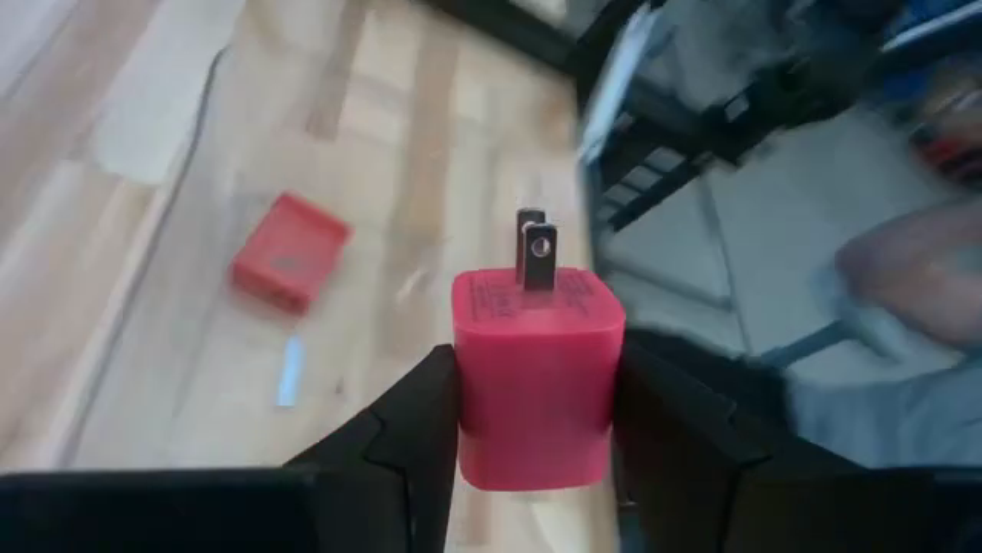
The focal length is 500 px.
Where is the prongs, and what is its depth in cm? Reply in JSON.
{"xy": [533, 249], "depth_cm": 10.3}
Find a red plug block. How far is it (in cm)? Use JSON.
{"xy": [537, 346], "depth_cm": 9.4}
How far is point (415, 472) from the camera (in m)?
0.063
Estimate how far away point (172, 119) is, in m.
0.308
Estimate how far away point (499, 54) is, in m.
0.544
